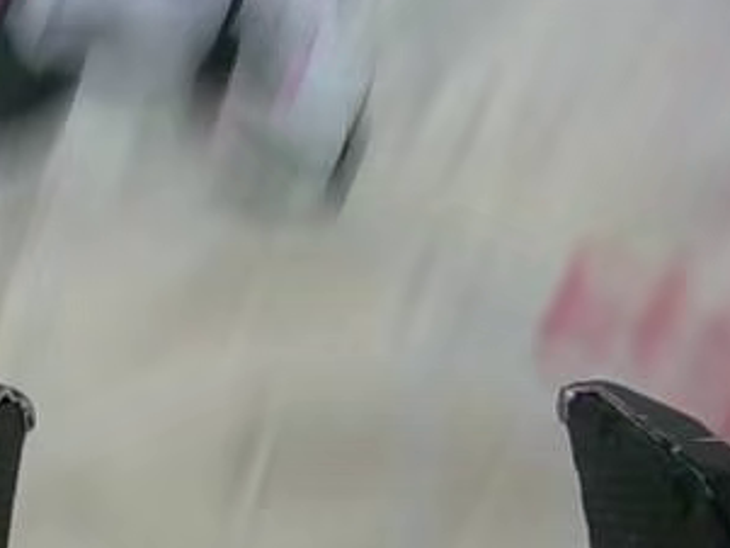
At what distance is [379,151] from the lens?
0.710ft

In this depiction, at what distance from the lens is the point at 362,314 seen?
0.191 metres

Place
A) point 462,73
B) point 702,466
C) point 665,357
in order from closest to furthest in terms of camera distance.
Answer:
point 702,466 → point 665,357 → point 462,73

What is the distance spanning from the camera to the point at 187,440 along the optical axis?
0.191m

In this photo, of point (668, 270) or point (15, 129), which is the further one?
point (15, 129)

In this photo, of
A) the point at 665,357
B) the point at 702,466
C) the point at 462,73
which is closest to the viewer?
the point at 702,466

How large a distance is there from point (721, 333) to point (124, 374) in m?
0.113

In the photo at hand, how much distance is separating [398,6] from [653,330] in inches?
4.04

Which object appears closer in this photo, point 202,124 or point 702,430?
point 702,430

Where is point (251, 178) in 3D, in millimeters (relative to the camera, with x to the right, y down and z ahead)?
(-25, -20, 213)

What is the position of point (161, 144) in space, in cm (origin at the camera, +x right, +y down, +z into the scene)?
(-4.6, -2.9, 22.2)

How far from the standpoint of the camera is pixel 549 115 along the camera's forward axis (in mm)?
202

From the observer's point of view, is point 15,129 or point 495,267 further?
point 15,129

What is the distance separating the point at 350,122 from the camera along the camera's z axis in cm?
22.4

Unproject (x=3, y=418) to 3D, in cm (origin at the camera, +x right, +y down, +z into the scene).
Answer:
(-3.7, 1.5, 9.9)

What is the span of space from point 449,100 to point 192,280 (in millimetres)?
67

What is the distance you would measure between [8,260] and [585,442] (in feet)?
0.593

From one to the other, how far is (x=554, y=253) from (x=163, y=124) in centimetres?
9.3

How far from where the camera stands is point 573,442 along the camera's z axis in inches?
4.54

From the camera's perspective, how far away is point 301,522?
17.8 cm

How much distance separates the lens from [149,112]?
0.226 m

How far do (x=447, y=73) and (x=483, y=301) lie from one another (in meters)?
0.061

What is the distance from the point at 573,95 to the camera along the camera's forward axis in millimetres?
200
